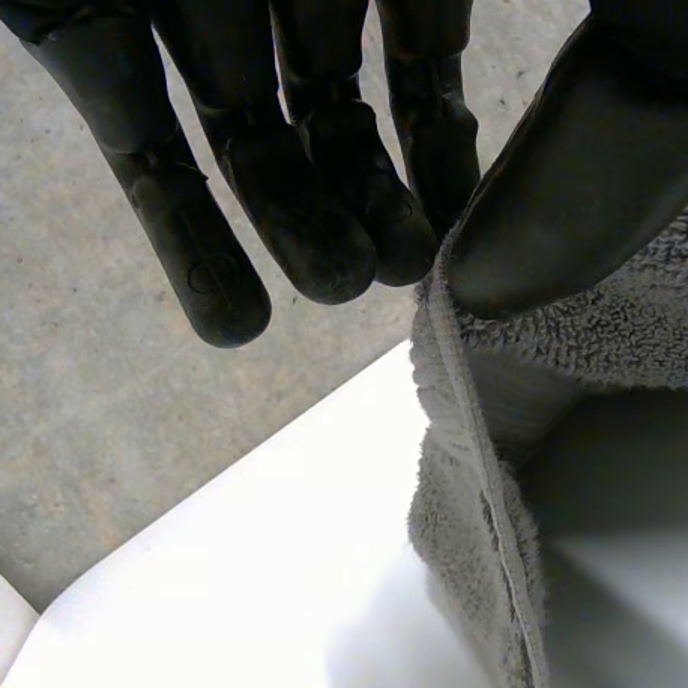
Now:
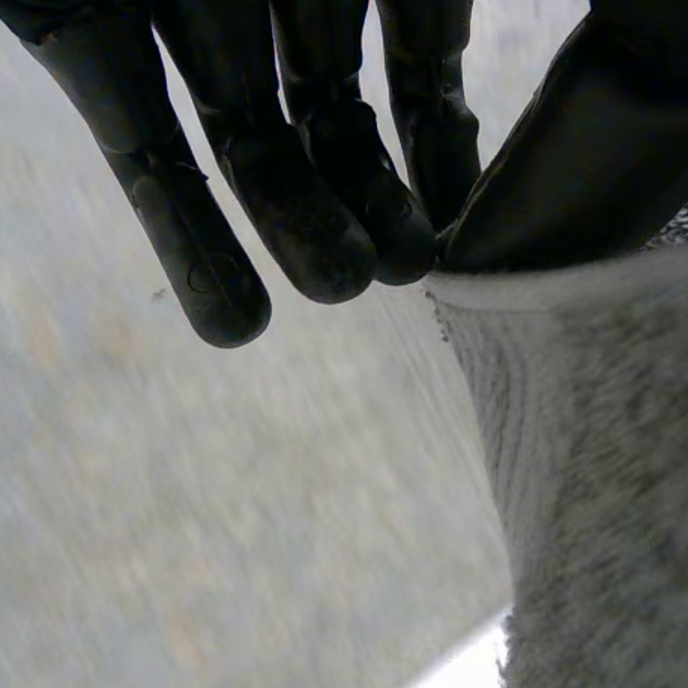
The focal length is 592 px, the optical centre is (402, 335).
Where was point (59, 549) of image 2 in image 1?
[44, 236]
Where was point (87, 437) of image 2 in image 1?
[47, 133]
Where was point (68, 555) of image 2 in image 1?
[53, 241]
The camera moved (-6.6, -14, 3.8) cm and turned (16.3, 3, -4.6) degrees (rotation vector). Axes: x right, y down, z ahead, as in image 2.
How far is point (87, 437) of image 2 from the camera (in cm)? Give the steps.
Same point in image 1: (47, 133)
Lens distortion: small
Corrected for the turn = (47, 133) rotated by (-16.3, -3, 4.6) degrees = (37, 277)
Shift in y = 277 − 437 = -160 px
Pixels from centre = 277 − 335 = -58 px
Depth = (focal length × move down − pixels from centre × move ahead) ÷ shift = (592 × (-14) − (-58) × 3.8) ÷ (-160) = (-8288 − (-220.4)) ÷ (-160) = -8067.6 ÷ (-160) = 50.4 cm
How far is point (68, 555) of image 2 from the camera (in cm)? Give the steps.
Same point in image 1: (53, 241)
Lens distortion: small
Corrected for the turn = (53, 241) rotated by (-16.3, -3, 4.6) degrees = (16, 380)
Shift in y = 380 − 555 = -175 px
Pixels from centre = 380 − 335 = 45 px
Depth = (focal length × move down − pixels from centre × move ahead) ÷ shift = (592 × (-14) − 45 × 3.8) ÷ (-175) = (-8288 − 171) ÷ (-175) = -8459 ÷ (-175) = 48.3 cm
